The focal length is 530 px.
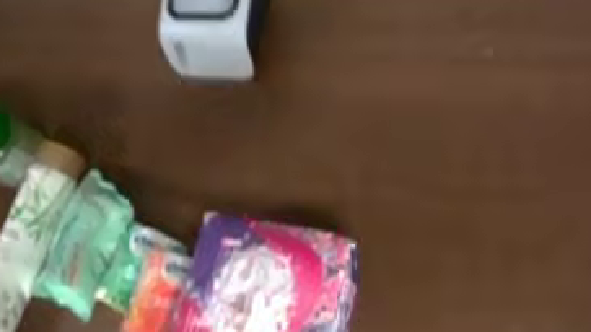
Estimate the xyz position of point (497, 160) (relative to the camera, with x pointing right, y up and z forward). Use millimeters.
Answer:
(155, 4, 433)

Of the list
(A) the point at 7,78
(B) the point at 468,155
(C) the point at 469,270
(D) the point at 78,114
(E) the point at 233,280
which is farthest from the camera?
(A) the point at 7,78

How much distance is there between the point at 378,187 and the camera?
444 millimetres

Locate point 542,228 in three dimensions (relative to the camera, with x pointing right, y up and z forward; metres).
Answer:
(0.177, -0.046, 0.405)

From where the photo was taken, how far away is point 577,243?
0.396 metres

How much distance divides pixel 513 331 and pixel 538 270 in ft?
0.154

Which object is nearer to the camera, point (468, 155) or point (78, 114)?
point (468, 155)

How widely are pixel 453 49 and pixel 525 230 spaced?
6.66 inches

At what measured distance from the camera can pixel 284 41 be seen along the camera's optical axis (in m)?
0.529

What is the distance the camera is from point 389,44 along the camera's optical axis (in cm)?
50.0

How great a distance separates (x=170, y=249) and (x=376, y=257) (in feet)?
0.540

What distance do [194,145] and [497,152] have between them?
261 mm

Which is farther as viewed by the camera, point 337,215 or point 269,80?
point 269,80

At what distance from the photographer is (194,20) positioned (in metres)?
0.479

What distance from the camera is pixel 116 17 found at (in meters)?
0.598

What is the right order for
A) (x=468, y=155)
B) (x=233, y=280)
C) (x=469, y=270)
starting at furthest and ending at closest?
(x=468, y=155) > (x=469, y=270) > (x=233, y=280)

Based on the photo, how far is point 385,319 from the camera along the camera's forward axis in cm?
39.9

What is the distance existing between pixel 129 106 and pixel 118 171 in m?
0.074

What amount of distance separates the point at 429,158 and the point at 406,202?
42 mm

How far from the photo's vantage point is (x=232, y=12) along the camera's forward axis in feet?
1.544

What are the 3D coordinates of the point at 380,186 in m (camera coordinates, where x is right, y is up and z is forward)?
(0.068, -0.017, 0.445)

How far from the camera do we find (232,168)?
1.579ft

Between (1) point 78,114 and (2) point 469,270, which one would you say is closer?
(2) point 469,270
